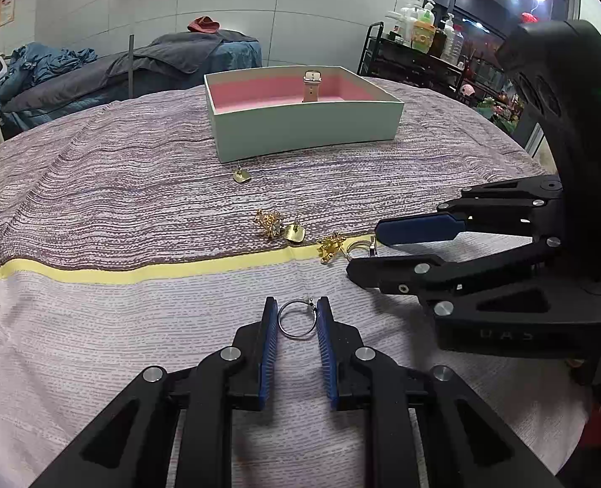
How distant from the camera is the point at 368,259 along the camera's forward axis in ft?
0.432

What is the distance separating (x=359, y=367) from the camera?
0.247ft

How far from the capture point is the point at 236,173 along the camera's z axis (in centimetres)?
20.1

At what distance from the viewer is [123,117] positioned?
0.265 meters

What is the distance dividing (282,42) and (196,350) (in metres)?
1.441

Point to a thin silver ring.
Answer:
(296,318)

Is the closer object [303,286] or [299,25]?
[303,286]

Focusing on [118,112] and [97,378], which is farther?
[118,112]

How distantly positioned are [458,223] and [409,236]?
32mm

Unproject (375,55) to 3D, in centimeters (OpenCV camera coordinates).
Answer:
(25.9, -63.6, 67.6)

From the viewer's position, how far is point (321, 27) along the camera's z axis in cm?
95.6

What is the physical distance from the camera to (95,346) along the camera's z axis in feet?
0.301

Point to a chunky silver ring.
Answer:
(357,245)

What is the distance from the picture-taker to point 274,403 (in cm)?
9.3

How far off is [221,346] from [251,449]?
0.050 meters

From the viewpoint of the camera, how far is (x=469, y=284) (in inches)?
3.23

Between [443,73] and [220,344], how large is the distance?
1.015m

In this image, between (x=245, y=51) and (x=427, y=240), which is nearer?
(x=427, y=240)

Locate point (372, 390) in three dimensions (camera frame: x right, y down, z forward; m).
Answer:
(0.021, 0.043, 0.065)

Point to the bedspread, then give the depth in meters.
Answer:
(87, 345), 0.090 meters
